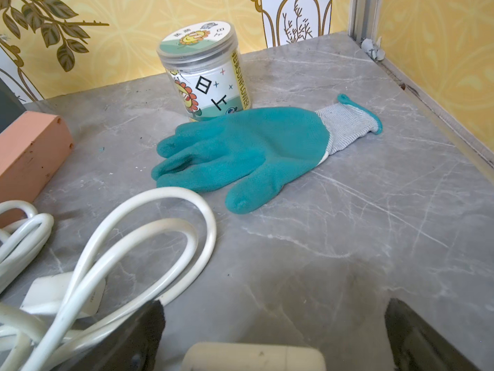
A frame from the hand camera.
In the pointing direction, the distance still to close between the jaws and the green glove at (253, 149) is 0.151 meters.
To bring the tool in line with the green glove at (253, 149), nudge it left.
